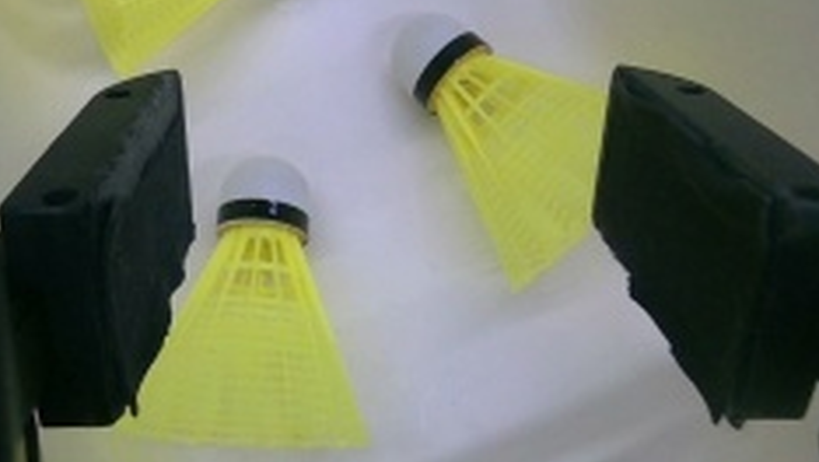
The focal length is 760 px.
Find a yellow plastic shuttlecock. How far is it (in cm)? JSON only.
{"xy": [246, 386], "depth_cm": 20.6}
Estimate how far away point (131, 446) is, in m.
0.224
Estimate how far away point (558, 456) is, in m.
0.227
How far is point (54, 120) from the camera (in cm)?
23.2
